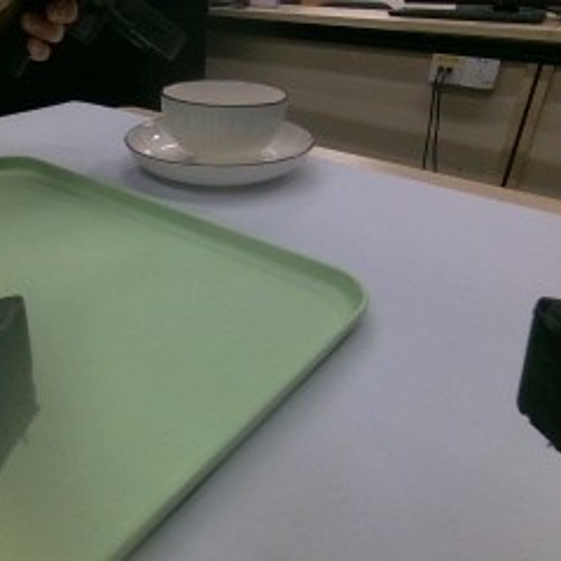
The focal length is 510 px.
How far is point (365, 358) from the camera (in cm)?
25.6
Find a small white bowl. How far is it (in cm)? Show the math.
Position in the image: (223, 113)
Edge pixels: (167, 120), (284, 120)
Size in the image = 284 - 167 = 117 px
Actual size ≈ 10.3 cm
Depth = focal length * actual size / size in the image = 510 * 10.3 / 117 = 44.9 cm
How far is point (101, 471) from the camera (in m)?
0.195
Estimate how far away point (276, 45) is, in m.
1.654
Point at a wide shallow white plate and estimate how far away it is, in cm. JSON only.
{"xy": [241, 174], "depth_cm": 42.4}
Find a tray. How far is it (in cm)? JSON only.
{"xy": [190, 319], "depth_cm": 27.8}
